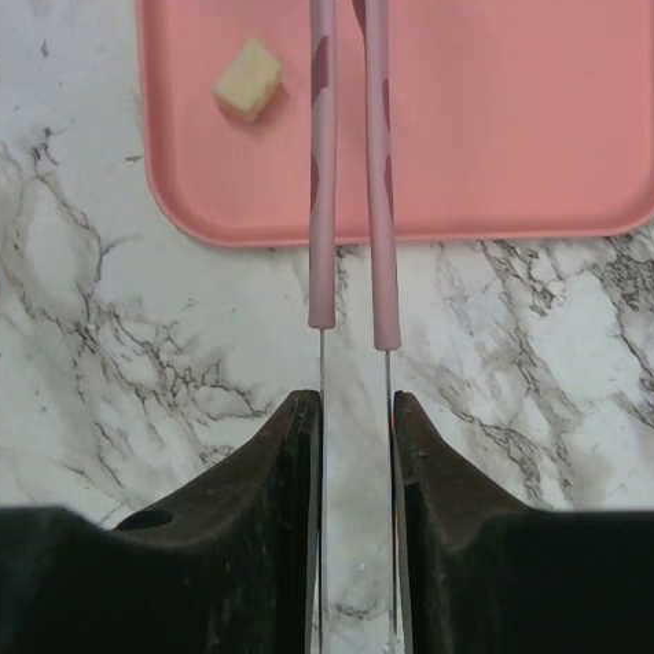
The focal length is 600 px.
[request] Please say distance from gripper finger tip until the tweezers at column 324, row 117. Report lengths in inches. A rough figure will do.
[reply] 3
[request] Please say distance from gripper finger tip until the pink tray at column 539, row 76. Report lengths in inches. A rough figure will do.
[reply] 7
